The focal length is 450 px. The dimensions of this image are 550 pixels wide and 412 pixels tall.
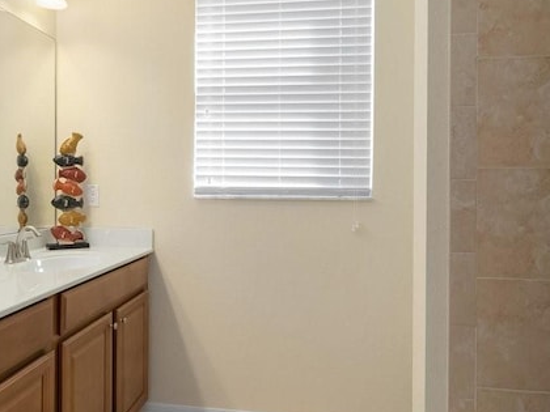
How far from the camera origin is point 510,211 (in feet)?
4.34

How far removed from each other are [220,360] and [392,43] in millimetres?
1757

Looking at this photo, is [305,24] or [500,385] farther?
[305,24]

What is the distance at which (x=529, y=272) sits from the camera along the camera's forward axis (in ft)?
4.36

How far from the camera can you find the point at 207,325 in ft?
7.62

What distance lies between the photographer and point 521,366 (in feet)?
4.44

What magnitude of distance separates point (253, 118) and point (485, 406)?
1.47m

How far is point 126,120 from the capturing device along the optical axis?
7.43 ft

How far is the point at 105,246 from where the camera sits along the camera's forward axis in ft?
7.51

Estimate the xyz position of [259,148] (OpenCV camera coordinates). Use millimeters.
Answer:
(-80, -290, 2241)

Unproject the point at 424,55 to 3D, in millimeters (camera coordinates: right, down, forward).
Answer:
(431, -440, 1338)

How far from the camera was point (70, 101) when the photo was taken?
2280mm

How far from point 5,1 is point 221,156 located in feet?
4.09

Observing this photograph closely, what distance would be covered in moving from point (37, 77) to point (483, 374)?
7.25ft

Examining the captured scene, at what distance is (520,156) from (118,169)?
178 cm

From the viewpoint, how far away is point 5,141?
1.92m

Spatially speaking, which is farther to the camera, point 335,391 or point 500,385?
point 335,391

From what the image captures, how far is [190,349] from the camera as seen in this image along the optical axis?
2.34 metres

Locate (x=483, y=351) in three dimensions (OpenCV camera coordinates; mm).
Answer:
(572, 398, 1368)

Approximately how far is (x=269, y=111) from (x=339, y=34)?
499 mm
